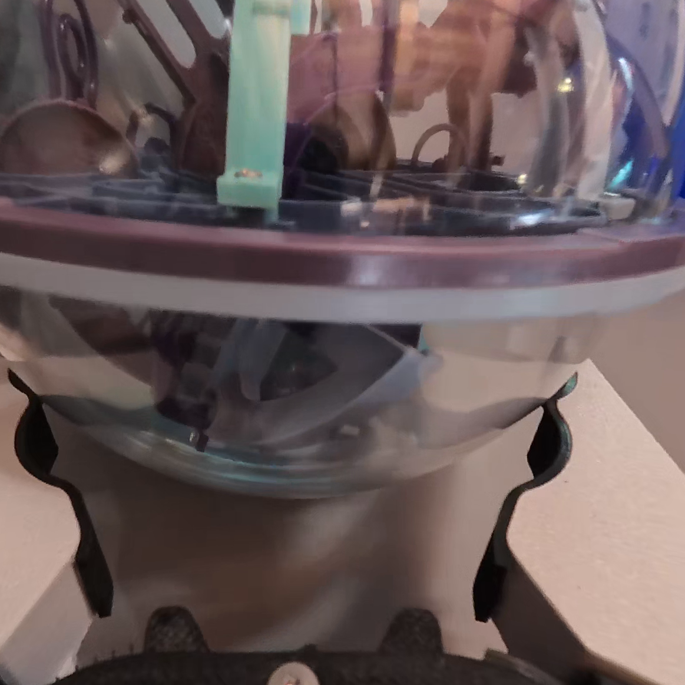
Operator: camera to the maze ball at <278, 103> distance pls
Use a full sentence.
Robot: Looking through the camera, the maze ball at <278, 103> is about 2.3in away.
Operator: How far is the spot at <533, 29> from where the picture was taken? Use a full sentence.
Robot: The spot at <533, 29> sits 2.8in from the camera.
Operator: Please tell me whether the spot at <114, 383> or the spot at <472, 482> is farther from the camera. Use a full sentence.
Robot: In terms of distance to the camera, between the spot at <114, 383> and the spot at <472, 482> the larger belongs to the spot at <472, 482>.
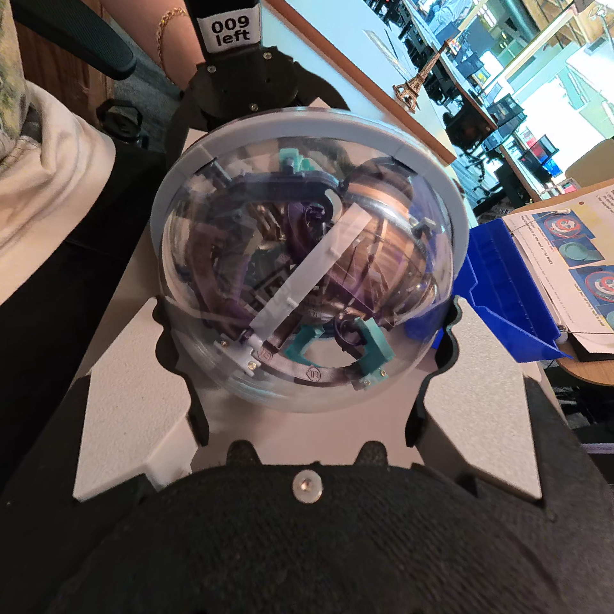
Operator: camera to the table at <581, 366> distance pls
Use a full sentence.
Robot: Looking through the camera, the table at <581, 366> is about 13.7in away.
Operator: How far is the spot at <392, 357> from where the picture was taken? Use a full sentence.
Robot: The spot at <392, 357> sits 4.1in from the camera.
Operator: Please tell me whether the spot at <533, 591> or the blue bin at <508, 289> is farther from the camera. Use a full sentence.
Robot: In terms of distance to the camera, between the spot at <533, 591> and the blue bin at <508, 289> the larger belongs to the blue bin at <508, 289>.
